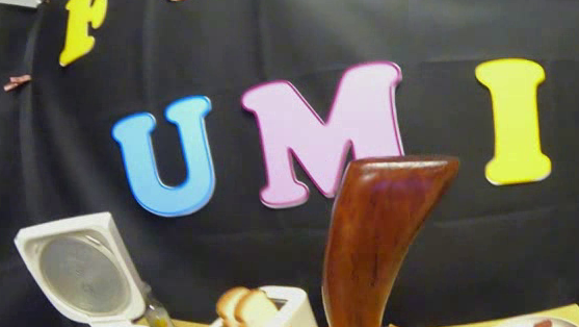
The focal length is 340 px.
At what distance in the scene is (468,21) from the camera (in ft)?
1.915

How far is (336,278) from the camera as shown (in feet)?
0.290

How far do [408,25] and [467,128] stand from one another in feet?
0.923

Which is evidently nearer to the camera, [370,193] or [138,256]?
[370,193]

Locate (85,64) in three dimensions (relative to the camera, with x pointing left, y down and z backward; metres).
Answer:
(0.687, -0.364, -0.896)

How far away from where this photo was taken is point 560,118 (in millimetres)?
537

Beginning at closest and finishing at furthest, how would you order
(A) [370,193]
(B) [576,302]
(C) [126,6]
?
(A) [370,193], (B) [576,302], (C) [126,6]

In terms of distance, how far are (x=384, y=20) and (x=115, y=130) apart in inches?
30.46

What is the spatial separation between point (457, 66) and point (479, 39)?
9.2 centimetres

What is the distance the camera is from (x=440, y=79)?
61.5 cm

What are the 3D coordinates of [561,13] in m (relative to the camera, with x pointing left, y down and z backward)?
(-0.603, -0.422, -0.506)

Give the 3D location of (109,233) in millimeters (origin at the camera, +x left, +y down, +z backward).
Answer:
(315, 127, -500)

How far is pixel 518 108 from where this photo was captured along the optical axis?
56.7cm

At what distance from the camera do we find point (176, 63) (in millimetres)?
795

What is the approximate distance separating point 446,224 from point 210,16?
0.793 metres

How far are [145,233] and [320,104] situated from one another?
62.9 centimetres

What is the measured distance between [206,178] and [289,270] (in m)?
0.316

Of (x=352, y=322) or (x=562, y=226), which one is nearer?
(x=352, y=322)

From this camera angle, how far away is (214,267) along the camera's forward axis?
816 millimetres

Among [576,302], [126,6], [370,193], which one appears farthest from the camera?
[126,6]

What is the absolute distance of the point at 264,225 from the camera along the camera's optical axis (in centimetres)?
76.1

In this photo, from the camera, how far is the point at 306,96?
703 millimetres

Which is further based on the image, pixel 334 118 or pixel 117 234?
pixel 334 118
